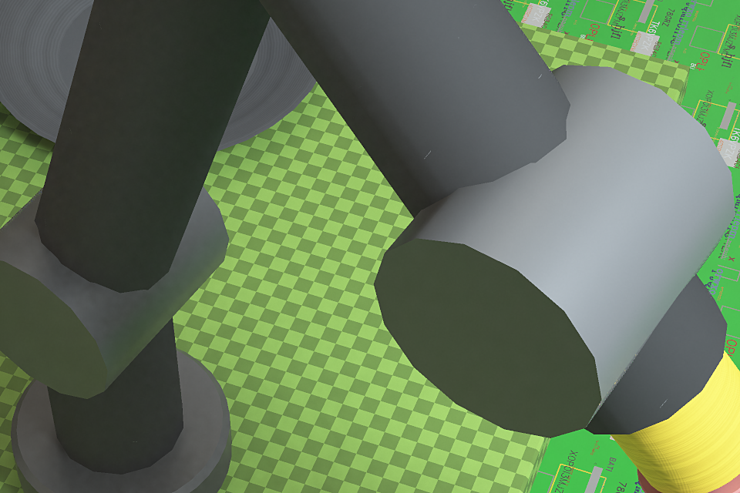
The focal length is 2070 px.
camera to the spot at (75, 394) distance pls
1105 millimeters.
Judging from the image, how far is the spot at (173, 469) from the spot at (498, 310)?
490 millimeters.
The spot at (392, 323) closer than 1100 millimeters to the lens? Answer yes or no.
Yes.
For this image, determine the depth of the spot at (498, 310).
750 millimeters.
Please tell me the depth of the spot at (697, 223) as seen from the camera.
779 millimeters.
